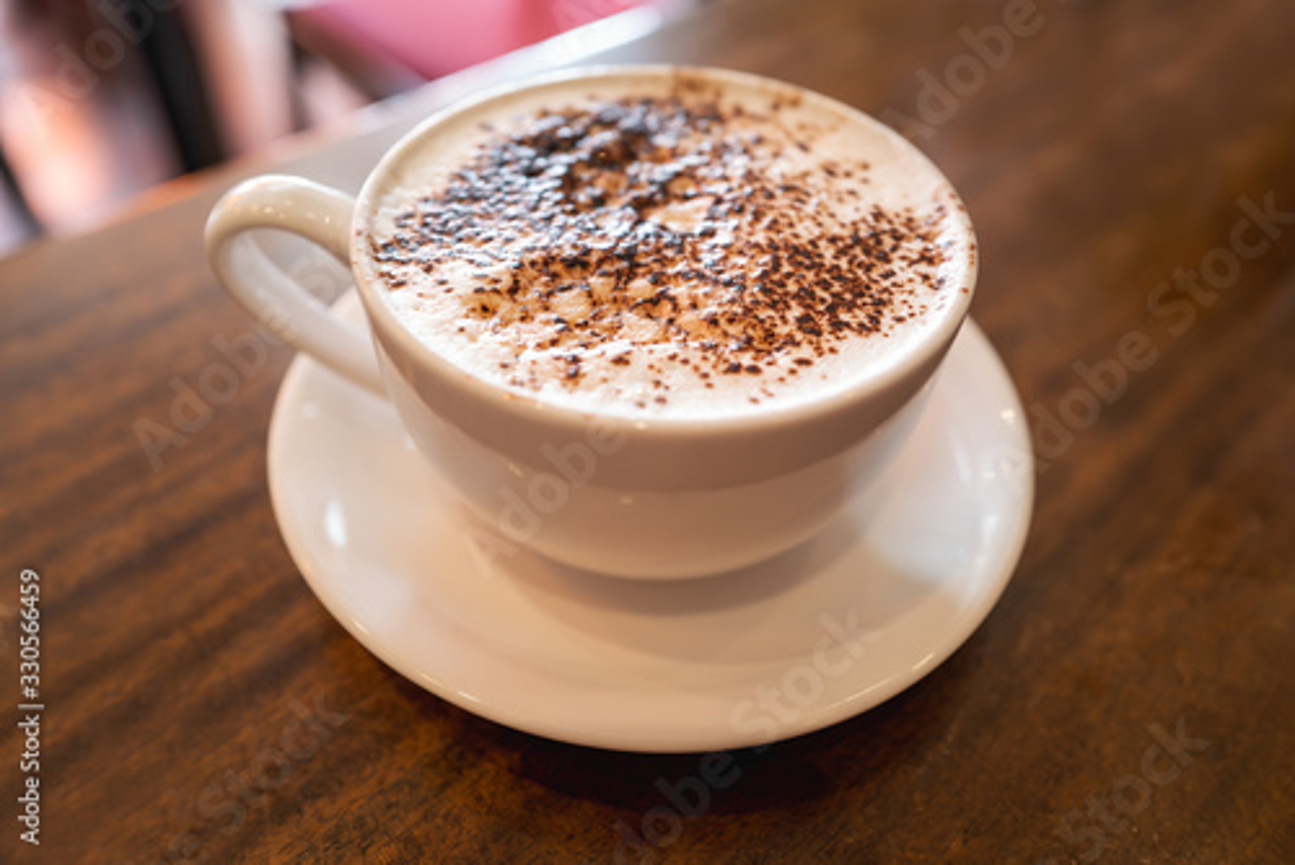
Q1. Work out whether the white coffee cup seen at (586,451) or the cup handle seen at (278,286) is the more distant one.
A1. the cup handle

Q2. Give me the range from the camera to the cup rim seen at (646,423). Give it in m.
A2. 0.224 m

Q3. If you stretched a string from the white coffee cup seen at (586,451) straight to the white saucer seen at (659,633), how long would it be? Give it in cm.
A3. 4.9 cm

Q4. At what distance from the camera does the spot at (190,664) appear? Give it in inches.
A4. 10.4 in

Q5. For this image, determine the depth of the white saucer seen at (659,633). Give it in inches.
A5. 10.3 in

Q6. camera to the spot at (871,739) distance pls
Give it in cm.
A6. 25.7 cm

